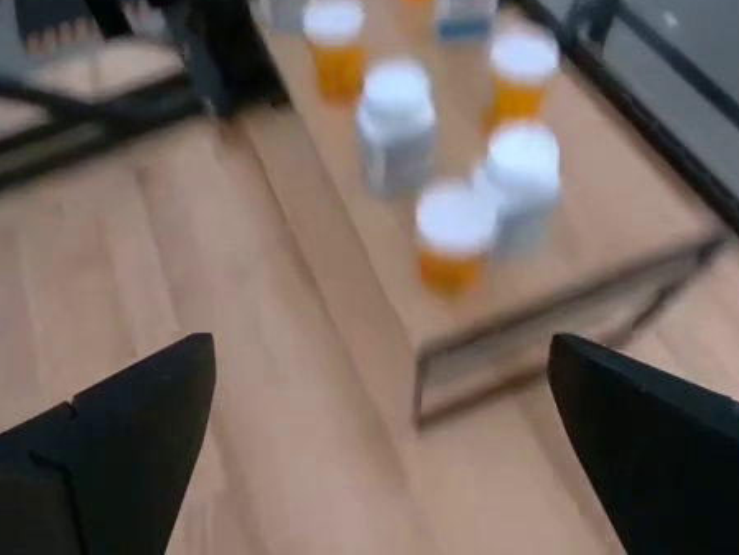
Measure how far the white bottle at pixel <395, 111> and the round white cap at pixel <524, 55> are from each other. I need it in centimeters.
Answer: Approximately 10.7 centimeters.
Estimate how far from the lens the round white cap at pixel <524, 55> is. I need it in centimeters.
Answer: 35.8 centimeters.
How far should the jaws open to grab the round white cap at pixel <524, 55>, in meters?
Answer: Around 0.044 meters across.
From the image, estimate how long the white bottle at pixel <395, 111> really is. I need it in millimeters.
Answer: Looks like 95 millimeters.
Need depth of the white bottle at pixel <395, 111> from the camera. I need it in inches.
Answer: 12.7 inches or so.
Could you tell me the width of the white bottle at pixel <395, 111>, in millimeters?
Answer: Approximately 51 millimeters.
